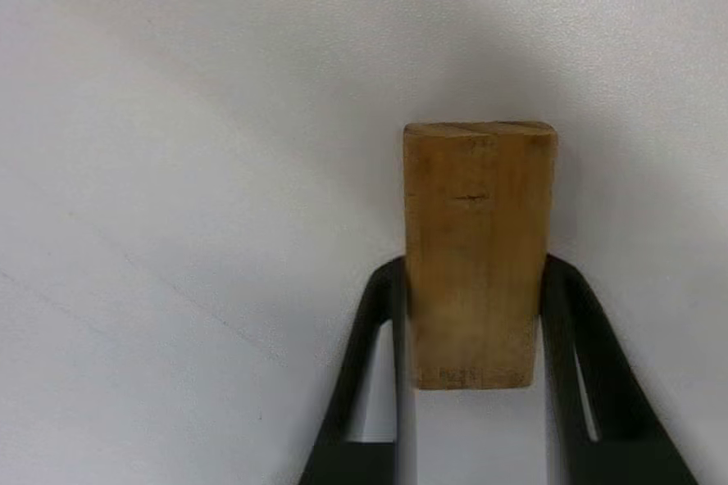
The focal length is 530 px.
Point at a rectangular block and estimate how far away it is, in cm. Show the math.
Position in the image: (479, 165)
Edges: (406, 255), (544, 255)
Size in pixels = 544 - 406 = 138 px
Actual size ≈ 3.3 cm
Depth = focal length * actual size / size in pixels = 530 * 3.3 / 138 = 12.7 cm
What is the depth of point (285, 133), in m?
0.152
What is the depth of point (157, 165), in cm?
15.3
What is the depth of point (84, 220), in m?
0.158
